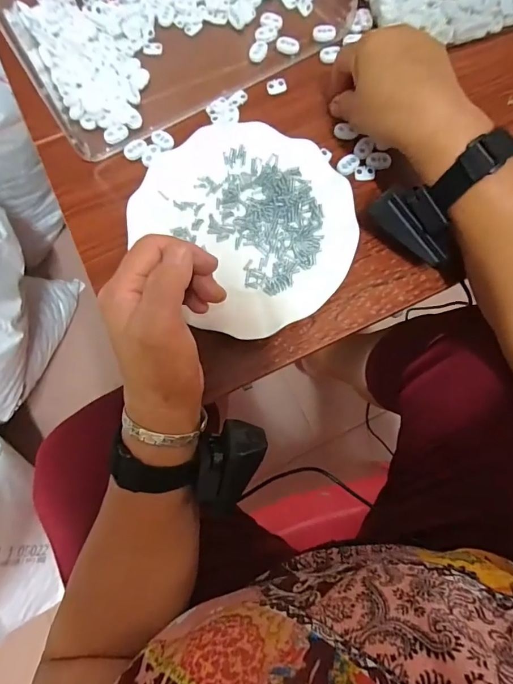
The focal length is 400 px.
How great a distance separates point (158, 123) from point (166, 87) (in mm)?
43

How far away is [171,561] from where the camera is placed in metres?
0.292

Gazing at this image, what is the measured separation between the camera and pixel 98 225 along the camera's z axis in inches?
14.11

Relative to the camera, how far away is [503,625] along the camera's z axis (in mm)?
190

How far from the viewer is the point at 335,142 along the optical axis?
0.374 m

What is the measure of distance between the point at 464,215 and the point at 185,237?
217 mm

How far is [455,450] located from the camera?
34.7cm

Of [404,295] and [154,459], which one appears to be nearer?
[154,459]

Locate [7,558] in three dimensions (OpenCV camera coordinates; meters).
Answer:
(-0.372, 0.323, 0.602)

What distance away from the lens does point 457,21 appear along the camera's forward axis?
0.388m

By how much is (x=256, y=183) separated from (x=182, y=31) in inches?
7.45

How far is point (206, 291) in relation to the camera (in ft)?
0.868

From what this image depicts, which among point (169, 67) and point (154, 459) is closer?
point (154, 459)

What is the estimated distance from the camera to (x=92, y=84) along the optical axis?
0.367 metres

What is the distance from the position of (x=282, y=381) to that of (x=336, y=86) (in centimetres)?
61.5

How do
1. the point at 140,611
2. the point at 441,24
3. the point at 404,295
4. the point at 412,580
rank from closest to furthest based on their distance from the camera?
the point at 412,580, the point at 140,611, the point at 404,295, the point at 441,24

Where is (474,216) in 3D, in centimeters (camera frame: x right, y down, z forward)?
(15.3, -8.8, 28.2)

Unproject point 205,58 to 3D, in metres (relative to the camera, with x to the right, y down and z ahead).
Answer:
(-0.050, -0.280, 0.397)

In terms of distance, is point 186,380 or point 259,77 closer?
point 186,380

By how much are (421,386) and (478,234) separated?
0.496ft

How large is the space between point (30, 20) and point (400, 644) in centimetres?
53.9

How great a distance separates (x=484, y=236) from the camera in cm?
28.1

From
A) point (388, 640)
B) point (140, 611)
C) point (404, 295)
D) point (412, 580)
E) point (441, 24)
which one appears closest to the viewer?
point (388, 640)
